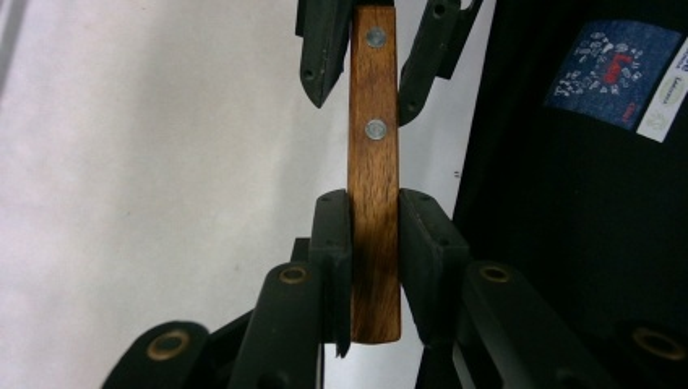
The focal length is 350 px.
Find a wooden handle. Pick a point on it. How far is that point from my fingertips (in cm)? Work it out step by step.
Where the fingertips would meet: pixel (373, 218), depth ~ 11.4 cm
Wooden handle: pixel (374, 154), depth ~ 8.6 cm
Forward = object depth - fingertip depth = 8.6 - 11.4 = -2.8 cm
Right of the fingertips ~ -0.2 cm
Down from the fingertips ~ -1.7 cm
Straight-line distance = sqrt(forward**2 + right**2 + down**2) = sqrt((-2.8)**2 + (-0.2)**2 + (-1.7)**2) = 3.3 cm
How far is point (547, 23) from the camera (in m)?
0.191
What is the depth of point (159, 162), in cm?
16.2
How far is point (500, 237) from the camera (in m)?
0.179
